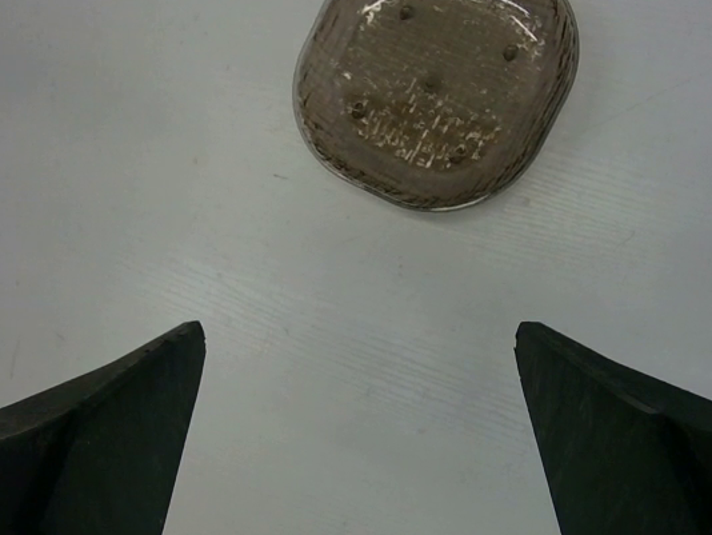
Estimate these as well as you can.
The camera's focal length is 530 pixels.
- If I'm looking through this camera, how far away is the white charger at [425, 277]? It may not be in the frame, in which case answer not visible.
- not visible
- If I'm looking through this camera, how far away is pixel [470, 322]?
- 30.8 cm
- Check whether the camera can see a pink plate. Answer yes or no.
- no
